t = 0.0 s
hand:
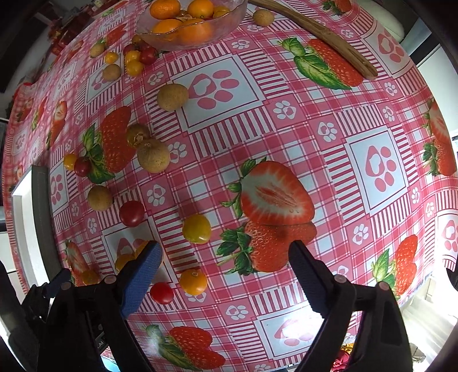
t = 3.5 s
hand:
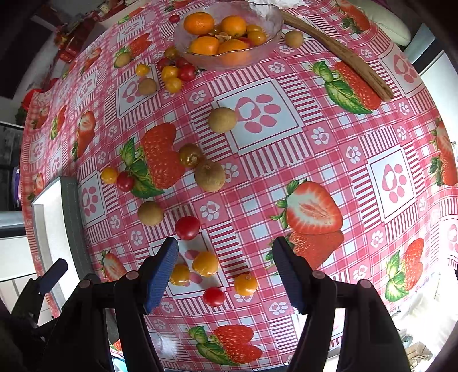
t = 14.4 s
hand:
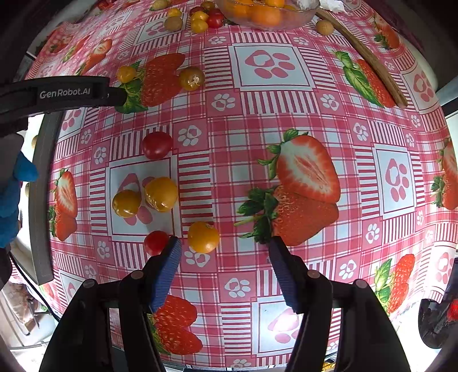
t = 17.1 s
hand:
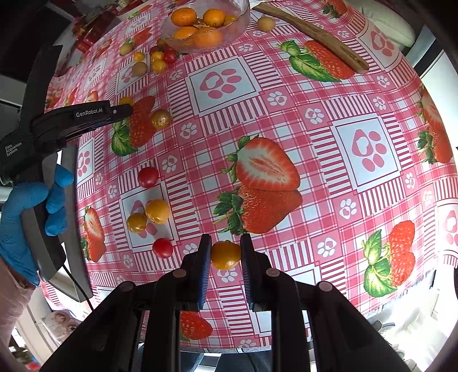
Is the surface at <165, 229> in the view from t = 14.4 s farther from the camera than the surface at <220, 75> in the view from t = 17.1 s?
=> no
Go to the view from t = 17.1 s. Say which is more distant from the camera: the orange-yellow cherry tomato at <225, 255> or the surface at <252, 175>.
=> the surface at <252, 175>
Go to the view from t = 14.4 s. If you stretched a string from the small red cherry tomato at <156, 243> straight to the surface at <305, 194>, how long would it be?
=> roughly 11.5 centimetres
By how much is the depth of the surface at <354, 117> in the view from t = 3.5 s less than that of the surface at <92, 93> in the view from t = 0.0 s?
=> 5.1 centimetres
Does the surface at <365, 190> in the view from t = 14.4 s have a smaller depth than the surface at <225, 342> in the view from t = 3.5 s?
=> yes
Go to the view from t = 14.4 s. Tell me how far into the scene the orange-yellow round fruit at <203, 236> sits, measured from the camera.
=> roughly 11.2 centimetres
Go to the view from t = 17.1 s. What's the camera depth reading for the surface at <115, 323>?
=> roughly 4.1 centimetres
